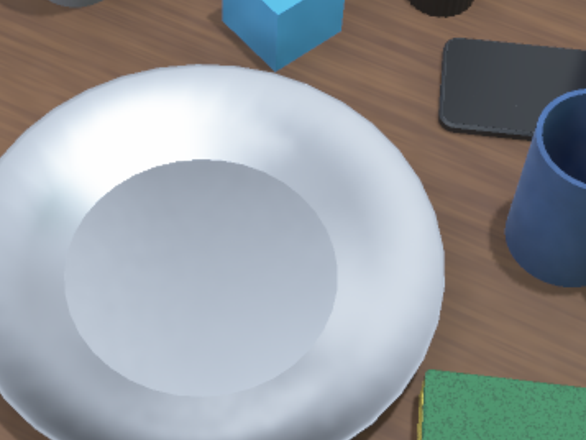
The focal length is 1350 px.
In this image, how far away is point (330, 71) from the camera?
837 mm

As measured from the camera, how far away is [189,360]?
0.722 metres

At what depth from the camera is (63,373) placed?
2.320 feet

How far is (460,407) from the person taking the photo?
0.688 m

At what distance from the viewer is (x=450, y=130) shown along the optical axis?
812 mm

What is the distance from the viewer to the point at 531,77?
829 millimetres

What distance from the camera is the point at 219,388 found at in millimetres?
714

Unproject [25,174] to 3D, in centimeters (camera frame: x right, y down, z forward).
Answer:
(-15.4, -2.6, 76.5)

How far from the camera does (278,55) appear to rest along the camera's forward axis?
82.2 cm

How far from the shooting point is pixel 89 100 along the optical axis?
0.790m
